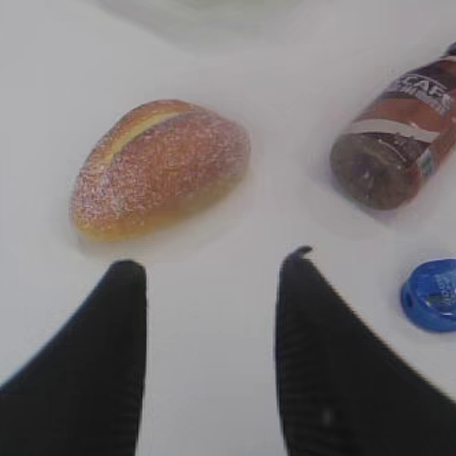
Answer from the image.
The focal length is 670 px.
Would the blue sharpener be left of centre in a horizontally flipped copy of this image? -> Yes
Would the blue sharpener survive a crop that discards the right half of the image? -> No
